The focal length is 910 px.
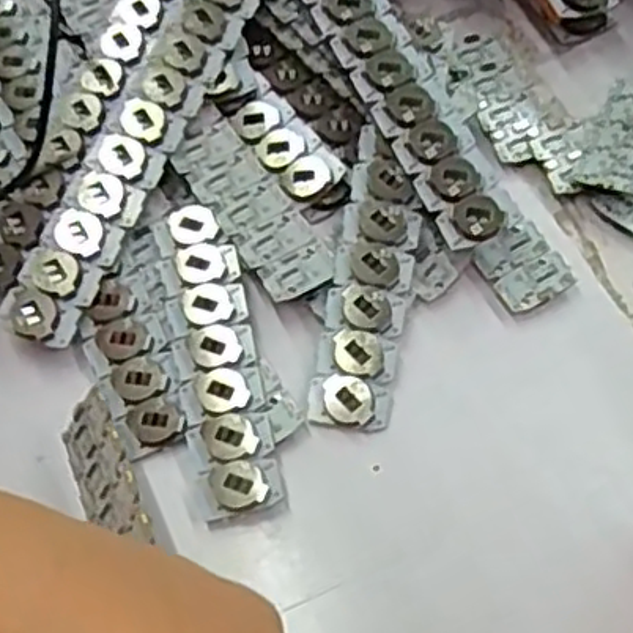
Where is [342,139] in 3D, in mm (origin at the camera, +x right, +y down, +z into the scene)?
(12, -72, 391)

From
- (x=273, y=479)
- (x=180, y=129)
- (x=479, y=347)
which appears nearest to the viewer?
(x=273, y=479)

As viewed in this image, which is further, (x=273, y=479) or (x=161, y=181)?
(x=161, y=181)

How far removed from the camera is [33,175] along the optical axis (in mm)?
381

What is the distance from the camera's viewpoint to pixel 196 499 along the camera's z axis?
32.0 centimetres

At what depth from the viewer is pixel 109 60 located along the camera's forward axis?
0.41m

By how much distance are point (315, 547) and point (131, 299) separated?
0.12 meters

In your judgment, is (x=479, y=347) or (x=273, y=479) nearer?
(x=273, y=479)

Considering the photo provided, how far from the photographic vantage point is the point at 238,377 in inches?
13.12

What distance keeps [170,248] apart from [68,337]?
5.2 centimetres

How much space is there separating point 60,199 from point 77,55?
0.08 m

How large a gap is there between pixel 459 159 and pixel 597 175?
5.8cm

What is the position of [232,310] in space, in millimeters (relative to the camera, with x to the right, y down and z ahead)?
(-31, -1, 347)

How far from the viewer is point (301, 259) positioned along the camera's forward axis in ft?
1.17

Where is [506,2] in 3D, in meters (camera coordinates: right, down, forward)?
(0.089, -0.144, 0.439)

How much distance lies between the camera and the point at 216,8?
0.41 meters

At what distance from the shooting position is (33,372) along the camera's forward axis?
35.4cm

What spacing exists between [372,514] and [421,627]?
43 millimetres

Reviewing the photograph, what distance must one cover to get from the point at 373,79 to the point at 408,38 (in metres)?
0.03

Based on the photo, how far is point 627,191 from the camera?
0.36m

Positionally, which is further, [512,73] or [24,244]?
[512,73]

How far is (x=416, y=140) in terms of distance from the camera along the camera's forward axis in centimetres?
36.0

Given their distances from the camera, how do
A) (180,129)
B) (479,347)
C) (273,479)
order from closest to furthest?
(273,479), (479,347), (180,129)
